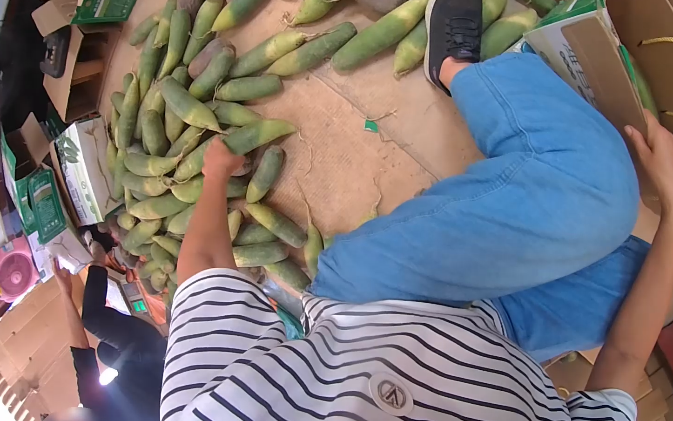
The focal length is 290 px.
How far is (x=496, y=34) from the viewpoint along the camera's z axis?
424 mm

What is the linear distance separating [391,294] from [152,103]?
0.710m

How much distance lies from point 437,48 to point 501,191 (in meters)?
0.352

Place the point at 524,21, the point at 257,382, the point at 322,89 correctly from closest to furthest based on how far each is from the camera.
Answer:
the point at 257,382 → the point at 524,21 → the point at 322,89

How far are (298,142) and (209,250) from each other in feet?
1.310

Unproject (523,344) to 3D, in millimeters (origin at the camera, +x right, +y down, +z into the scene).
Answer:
(272, 202, 325)

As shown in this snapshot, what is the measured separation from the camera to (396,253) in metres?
0.293

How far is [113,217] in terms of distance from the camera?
3.011 ft

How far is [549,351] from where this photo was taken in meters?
0.299

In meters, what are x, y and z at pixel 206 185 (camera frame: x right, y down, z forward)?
(-0.208, -0.040, 0.424)

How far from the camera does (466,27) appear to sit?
1.230 feet

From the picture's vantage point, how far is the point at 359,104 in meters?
0.589

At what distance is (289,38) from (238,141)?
0.821 ft

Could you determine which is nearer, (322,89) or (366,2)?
(366,2)

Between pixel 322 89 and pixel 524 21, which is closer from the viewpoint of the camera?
pixel 524 21

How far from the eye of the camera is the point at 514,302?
351 millimetres

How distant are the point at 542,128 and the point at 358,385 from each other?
245 millimetres

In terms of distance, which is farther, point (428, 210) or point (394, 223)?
point (394, 223)

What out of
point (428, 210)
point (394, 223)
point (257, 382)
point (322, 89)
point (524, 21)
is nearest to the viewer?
point (257, 382)

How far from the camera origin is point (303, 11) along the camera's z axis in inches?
19.71

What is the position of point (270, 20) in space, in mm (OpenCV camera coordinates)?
(-170, -446, 558)

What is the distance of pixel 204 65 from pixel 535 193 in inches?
27.81

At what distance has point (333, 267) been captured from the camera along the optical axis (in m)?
0.376
